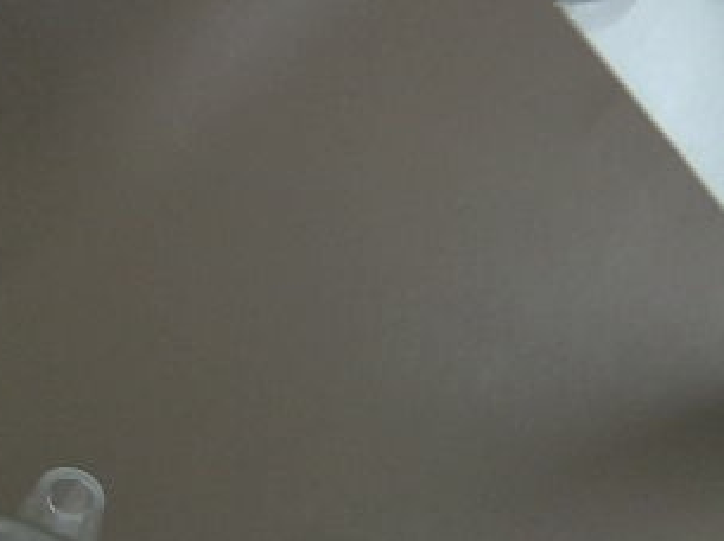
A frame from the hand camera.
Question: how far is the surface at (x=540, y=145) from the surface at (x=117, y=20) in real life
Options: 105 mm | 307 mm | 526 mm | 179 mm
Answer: 179 mm

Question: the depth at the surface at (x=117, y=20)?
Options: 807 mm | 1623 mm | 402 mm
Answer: 402 mm

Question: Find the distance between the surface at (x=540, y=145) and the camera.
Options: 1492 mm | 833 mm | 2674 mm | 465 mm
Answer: 465 mm

